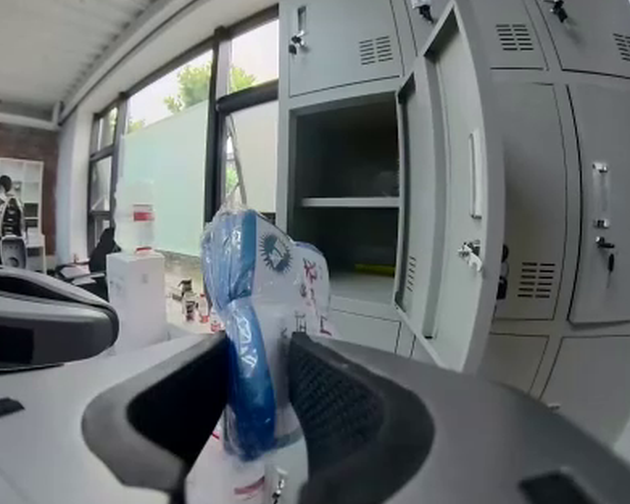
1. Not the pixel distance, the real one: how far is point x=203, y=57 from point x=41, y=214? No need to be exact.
About 356 cm.
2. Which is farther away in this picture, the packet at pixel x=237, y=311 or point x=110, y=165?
Point x=110, y=165.
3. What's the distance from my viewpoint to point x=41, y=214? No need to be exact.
About 224 cm.
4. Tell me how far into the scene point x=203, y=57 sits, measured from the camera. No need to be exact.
About 146 cm.
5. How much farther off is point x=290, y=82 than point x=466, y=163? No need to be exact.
About 23 cm.
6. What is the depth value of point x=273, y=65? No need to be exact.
About 130 cm.
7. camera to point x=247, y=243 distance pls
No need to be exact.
About 12 cm.
